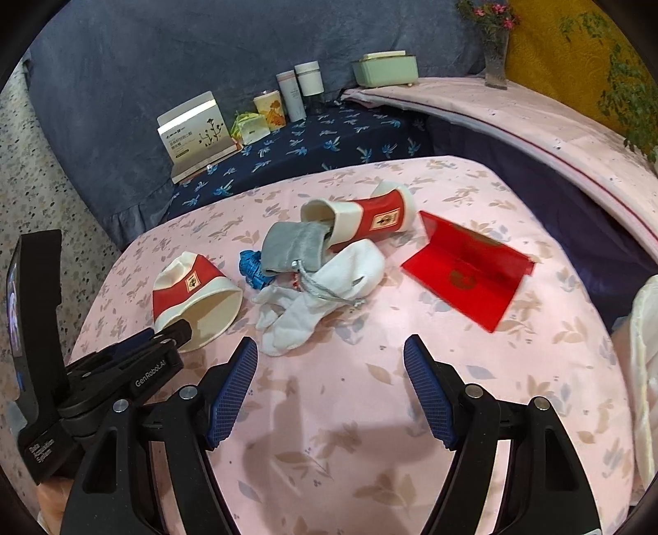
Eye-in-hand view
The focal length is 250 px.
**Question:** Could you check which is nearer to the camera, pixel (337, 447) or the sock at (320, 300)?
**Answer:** pixel (337, 447)

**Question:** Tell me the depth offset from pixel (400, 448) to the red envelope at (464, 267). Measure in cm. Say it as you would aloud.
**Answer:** seven centimetres

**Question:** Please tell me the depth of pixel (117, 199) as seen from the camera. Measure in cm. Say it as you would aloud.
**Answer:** sixty centimetres

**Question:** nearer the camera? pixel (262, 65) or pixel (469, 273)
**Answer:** pixel (469, 273)

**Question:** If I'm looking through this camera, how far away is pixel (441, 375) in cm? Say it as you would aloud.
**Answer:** eight centimetres

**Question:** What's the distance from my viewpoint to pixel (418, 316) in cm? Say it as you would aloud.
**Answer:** seventeen centimetres

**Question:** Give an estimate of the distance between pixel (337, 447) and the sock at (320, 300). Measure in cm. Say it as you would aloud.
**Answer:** nine centimetres

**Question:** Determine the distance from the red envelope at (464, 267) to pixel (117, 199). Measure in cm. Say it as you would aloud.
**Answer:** ninety-five centimetres

